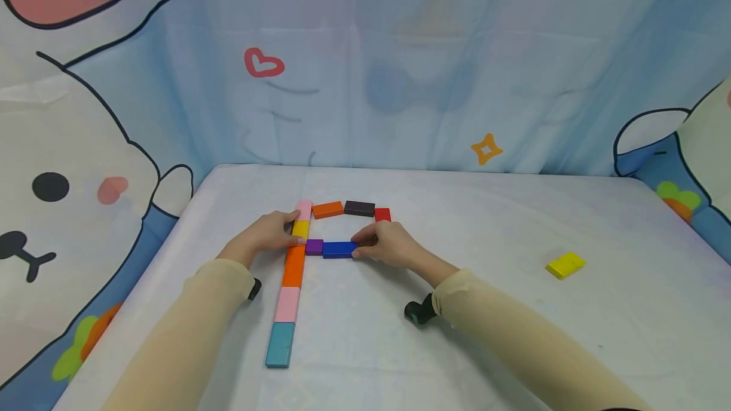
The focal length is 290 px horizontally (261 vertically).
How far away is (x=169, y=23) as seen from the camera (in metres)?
0.443

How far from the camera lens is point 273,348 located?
0.395 metres

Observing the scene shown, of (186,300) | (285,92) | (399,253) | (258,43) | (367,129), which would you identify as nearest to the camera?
(186,300)

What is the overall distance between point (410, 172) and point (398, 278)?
0.307 metres

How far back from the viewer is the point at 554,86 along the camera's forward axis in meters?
0.541

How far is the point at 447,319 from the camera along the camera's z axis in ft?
1.299

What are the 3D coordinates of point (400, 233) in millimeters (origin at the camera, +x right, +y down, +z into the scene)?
(54, 49, 463)

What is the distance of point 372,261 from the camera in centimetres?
51.0

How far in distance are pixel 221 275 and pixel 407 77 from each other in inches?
18.37

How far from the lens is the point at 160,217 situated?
1.712ft

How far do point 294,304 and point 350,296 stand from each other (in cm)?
8.9

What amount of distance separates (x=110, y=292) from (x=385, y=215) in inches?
18.18

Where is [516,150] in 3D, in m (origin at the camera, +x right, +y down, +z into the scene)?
(0.332, -0.136, 0.665)

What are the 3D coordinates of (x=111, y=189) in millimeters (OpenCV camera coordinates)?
(-375, -26, 412)

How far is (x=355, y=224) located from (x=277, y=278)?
179mm

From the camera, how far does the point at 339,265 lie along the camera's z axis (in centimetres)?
50.9

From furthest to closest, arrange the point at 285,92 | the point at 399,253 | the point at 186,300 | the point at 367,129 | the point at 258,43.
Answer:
the point at 367,129
the point at 285,92
the point at 258,43
the point at 399,253
the point at 186,300

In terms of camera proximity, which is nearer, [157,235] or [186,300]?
[186,300]

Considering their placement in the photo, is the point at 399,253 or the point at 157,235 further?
the point at 157,235

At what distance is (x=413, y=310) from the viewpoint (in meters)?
0.431

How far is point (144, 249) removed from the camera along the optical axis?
47.9cm

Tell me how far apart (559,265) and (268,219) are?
49.3 cm
